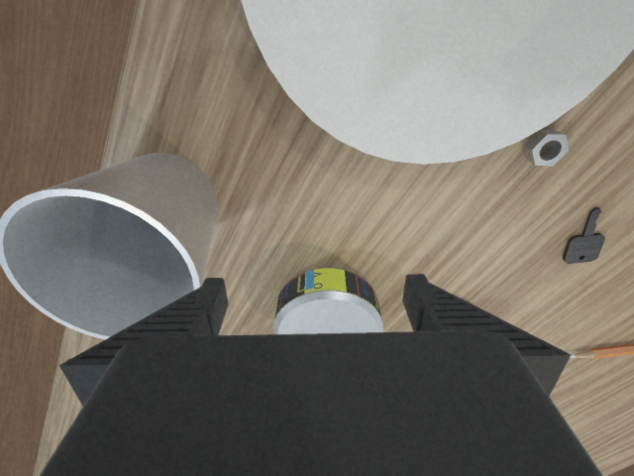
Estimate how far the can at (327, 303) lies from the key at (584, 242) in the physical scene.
~19cm
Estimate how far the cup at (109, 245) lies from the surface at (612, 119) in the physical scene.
~32cm
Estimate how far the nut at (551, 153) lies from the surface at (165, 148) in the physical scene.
~24cm
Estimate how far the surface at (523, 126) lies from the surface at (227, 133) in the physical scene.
~17cm
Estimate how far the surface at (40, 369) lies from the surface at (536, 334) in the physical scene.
~188cm
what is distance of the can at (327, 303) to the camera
~24cm
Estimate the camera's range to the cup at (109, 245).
~21cm
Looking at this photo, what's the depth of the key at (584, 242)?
~25cm
